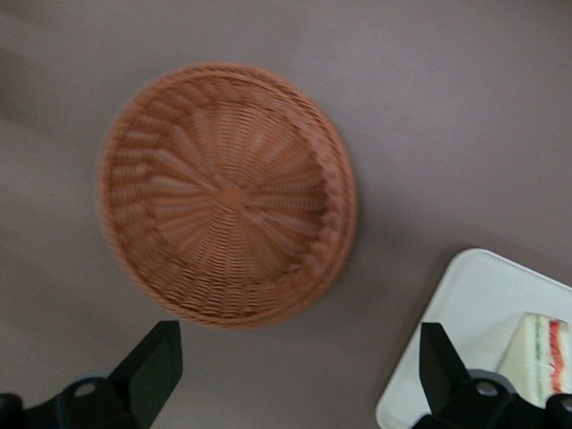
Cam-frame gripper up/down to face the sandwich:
down
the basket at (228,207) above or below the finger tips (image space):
above
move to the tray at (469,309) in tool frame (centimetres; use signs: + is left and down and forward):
(-17.2, 13.0, 29.3)
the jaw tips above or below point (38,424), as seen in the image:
above
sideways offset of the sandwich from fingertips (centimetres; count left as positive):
-24.8
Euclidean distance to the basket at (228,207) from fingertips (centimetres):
34.4
